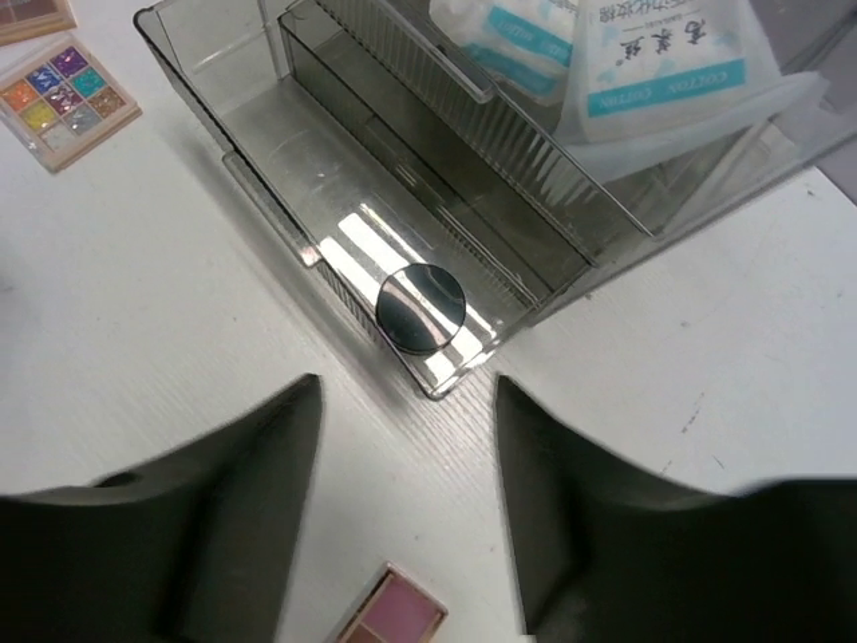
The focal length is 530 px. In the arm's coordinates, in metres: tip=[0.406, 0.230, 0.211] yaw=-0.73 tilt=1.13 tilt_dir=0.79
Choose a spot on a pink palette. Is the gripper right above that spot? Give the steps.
Pink palette: pixel (397, 615)
Spot straight below the gripper: (382, 424)
Error right in the image ≈ 0.013 m
Error up in the image ≈ -0.112 m
Image right, in the arm's axes = (cos(yaw), sin(yaw)) = (cos(-0.73), sin(-0.73)) = (0.745, -0.667)
Image up, in the arm's axes = (-sin(yaw), cos(yaw)) = (0.667, 0.745)
Move = error right × image right + error up × image up = 0.013 × (0.745, -0.667) + (-0.112) × (0.667, 0.745) = (-0.065, -0.092) m
Goal = tip + move = (0.406, 0.230) + (-0.065, -0.092) = (0.341, 0.138) m
Length of the move = √((-0.065)² + (-0.092)²) = 0.113 m
Lined up (within 0.02 m)? 0.113 ≥ 0.02, so no
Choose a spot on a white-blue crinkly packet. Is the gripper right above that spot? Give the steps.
White-blue crinkly packet: pixel (659, 66)
Spot straight below the gripper: (382, 424)
Error right in the image ≈ 0.104 m
Error up in the image ≈ 0.139 m
Image right, in the arm's axes = (cos(yaw), sin(yaw)) = (cos(-0.73), sin(-0.73)) = (0.745, -0.667)
Image up, in the arm's axes = (-sin(yaw), cos(yaw)) = (0.667, 0.745)
Move = error right × image right + error up × image up = 0.104 × (0.745, -0.667) + 0.139 × (0.667, 0.745) = (0.170, 0.034) m
Goal = tip + move = (0.406, 0.230) + (0.170, 0.034) = (0.576, 0.264) m
Length of the move = √(0.170² + 0.034²) = 0.173 m
Lined up (within 0.02 m)? 0.173 ≥ 0.02, so no
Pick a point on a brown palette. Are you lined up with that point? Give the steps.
Brown palette: pixel (63, 106)
Spot straight below the gripper: (382, 424)
Error right in the image ≈ -0.218 m
Error up in the image ≈ 0.203 m
Image right, in the arm's axes = (cos(yaw), sin(yaw)) = (cos(-0.73), sin(-0.73)) = (0.745, -0.667)
Image up, in the arm's axes = (-sin(yaw), cos(yaw)) = (0.667, 0.745)
Move = error right × image right + error up × image up = -0.218 × (0.745, -0.667) + 0.203 × (0.667, 0.745) = (-0.027, 0.297) m
Goal = tip + move = (0.406, 0.230) + (-0.027, 0.297) = (0.379, 0.527) m
Length of the move = √((-0.027)² + 0.297²) = 0.298 m
Lined up (within 0.02 m)? 0.298 ≥ 0.02, so no
